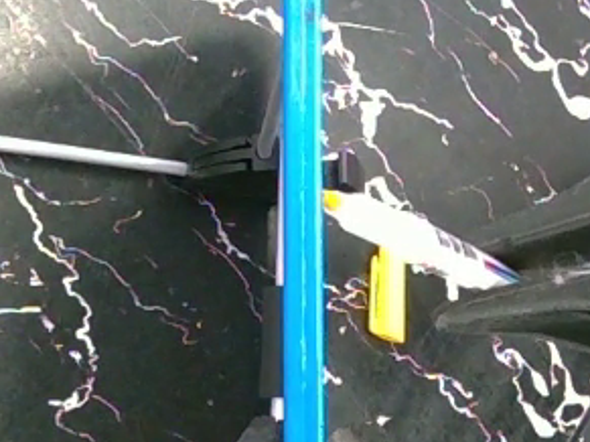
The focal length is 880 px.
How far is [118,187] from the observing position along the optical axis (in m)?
0.319

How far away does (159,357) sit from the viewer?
0.317 m

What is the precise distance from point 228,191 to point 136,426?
3.80 inches

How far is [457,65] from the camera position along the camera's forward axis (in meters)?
0.422

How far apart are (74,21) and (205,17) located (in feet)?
0.175

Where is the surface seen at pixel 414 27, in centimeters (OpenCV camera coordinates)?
(5.5, -8.7, 41.1)

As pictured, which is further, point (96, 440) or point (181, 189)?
point (181, 189)

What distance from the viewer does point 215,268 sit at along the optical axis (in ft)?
1.103

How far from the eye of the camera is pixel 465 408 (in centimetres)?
39.2

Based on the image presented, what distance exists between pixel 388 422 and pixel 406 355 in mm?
31

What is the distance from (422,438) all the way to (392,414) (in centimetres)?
2.1

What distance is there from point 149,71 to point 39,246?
0.078m

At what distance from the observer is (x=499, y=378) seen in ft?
1.335

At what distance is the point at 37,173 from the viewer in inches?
11.97

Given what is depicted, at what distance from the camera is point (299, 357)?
0.121 meters

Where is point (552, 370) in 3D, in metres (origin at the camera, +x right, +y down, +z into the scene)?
(0.128, 0.074, 0.428)

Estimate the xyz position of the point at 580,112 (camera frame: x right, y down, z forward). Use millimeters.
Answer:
(150, -56, 467)

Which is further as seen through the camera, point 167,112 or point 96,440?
point 167,112

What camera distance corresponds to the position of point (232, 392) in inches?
13.04

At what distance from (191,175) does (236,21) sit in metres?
0.068
